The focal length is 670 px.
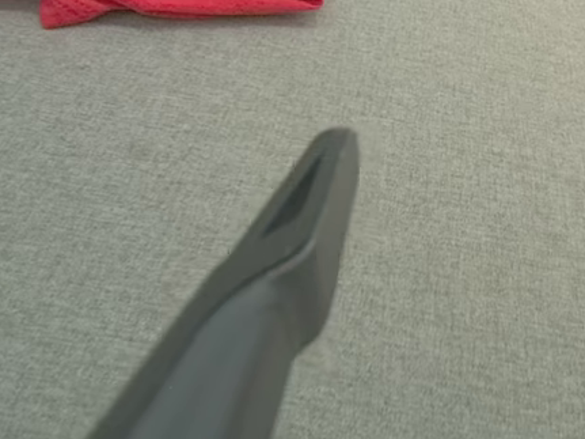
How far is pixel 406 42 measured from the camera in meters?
0.31

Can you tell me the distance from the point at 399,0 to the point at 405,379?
0.679ft

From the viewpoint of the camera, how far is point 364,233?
23.3 cm

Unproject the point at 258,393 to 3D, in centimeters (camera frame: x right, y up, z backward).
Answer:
(-0.3, -1.8, -7.5)

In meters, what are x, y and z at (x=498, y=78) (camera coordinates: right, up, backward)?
(0.094, 0.065, -0.293)

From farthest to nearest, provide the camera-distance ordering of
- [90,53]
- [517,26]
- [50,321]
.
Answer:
[517,26] → [90,53] → [50,321]

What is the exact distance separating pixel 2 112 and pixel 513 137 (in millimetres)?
192

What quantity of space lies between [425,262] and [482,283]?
0.067 feet

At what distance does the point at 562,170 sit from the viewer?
0.836 feet

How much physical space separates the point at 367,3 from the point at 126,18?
11.1cm

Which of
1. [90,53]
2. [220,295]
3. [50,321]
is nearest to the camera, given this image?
[220,295]

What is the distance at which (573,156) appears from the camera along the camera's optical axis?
0.855ft

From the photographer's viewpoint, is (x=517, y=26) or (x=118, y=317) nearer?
(x=118, y=317)

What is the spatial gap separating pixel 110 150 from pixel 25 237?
0.04 m

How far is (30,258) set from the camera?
0.23 m

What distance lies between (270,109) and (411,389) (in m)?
0.12

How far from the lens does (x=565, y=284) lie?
0.730 feet

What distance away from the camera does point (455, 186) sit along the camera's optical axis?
9.72 inches

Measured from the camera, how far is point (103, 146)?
0.835 ft

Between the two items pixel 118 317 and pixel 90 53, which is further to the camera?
pixel 90 53

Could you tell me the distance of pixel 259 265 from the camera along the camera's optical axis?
8.2cm

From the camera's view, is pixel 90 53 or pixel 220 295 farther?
pixel 90 53

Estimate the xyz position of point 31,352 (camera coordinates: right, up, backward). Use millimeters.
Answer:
(-68, -35, -209)
